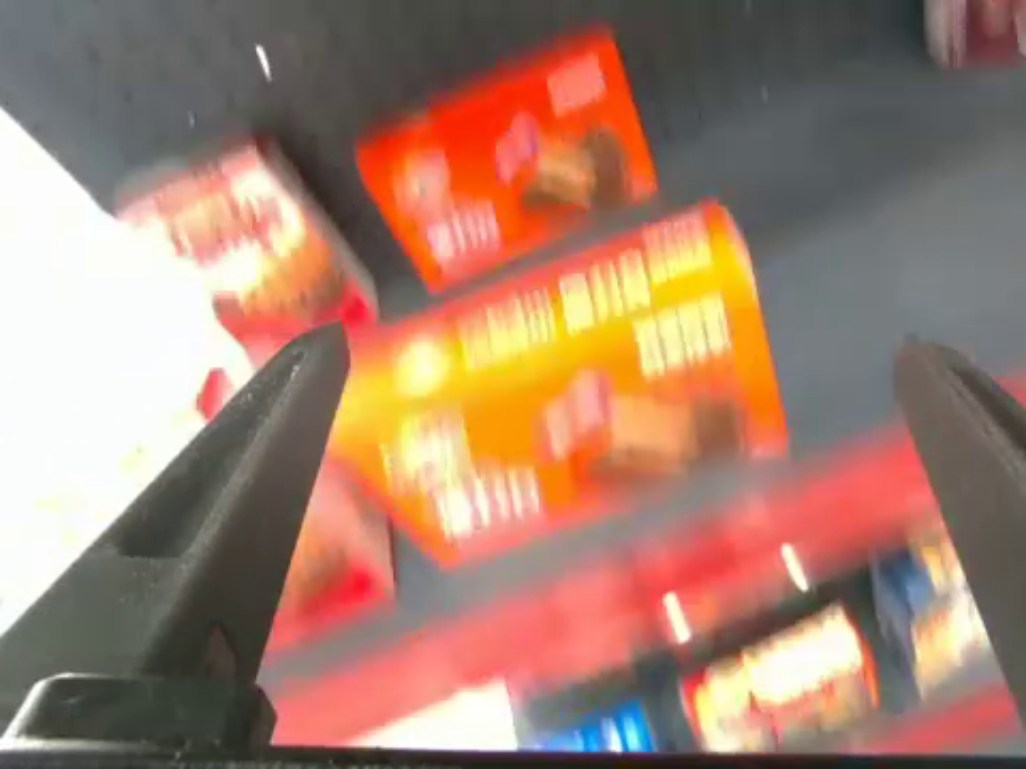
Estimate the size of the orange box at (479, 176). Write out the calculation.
True span ≈ 16.1 cm
Edges: (386, 219), (633, 106)
Span in pixels = √((633 − 386)² + (219 − 106)²) = 272 px
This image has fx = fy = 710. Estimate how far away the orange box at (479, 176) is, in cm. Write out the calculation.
Depth = focal length × true span ÷ span in pixels = 710 × 16.1 ÷ 272 = 42.0 cm
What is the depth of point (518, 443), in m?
0.25
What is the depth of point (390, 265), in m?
0.46
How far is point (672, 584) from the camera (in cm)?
27.9
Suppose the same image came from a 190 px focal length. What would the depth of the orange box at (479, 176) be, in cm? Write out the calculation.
Depth = focal length × true span ÷ span in pixels = 190 × 16.1 ÷ 272 = 11.2 cm
